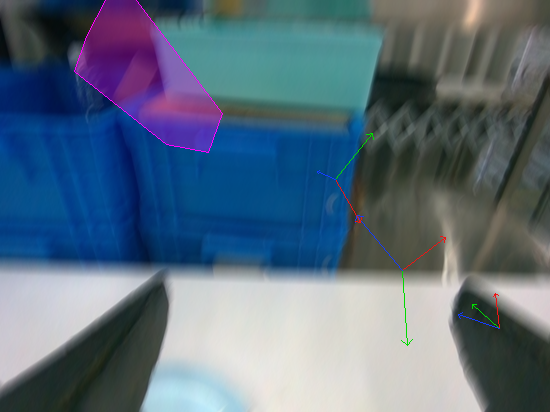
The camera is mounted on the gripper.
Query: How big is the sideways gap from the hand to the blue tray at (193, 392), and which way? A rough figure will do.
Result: 9 centimeters to the left
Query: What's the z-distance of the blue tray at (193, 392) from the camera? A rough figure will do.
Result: 34 centimeters
